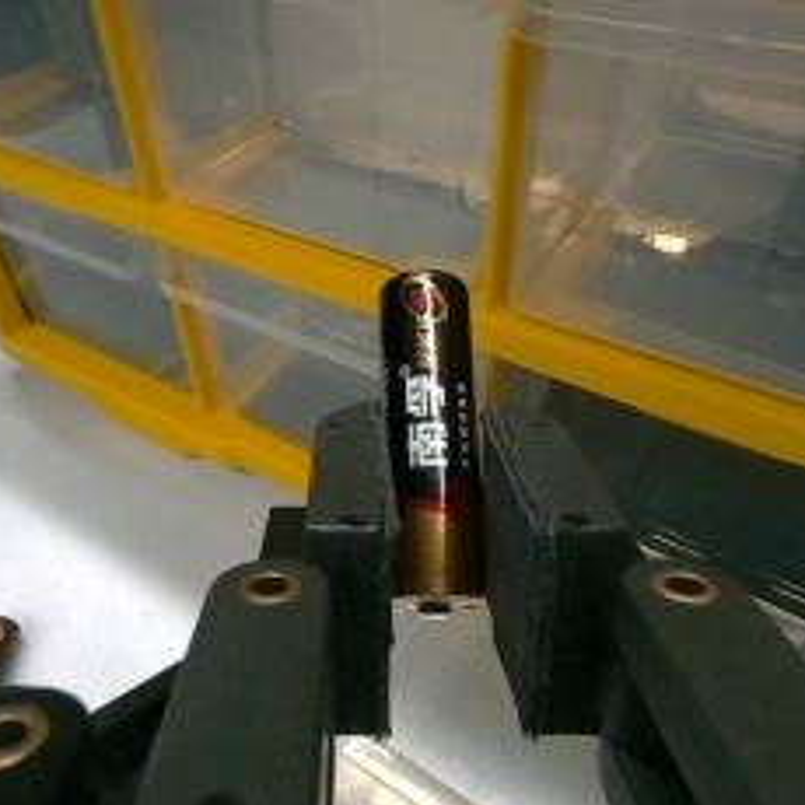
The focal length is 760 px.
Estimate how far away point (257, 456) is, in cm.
29.8
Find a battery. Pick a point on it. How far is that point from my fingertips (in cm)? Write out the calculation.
Where the fingertips would meet: at (429, 464), depth: about 11.2 cm
Battery: at (425, 295), depth: about 9.6 cm
Ahead = object depth - fingertip depth = 9.6 - 11.2 = -1.6 cm
Right of the fingertips: about -0.2 cm
Down from the fingertips: about -2.2 cm
Distance = sqrt(ahead^2 + right^2 + down^2) = sqrt((-1.6)^2 + (-0.2)^2 + (-2.2)^2) = 2.7 cm
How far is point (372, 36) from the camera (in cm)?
16.9
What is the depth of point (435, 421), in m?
0.09
